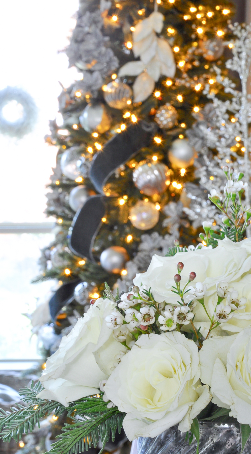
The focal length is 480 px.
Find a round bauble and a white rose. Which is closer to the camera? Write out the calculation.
Round bauble: pixel (151, 178), depth: about 133.1 cm
White rose: pixel (82, 358), depth: about 42.2 cm
Depths: 42.2 < 133.1
Answer: white rose
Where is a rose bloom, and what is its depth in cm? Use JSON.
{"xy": [158, 385], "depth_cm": 38.8}
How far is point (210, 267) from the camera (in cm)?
44.8
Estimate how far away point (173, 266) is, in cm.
45.1
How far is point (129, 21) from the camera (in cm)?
146.8
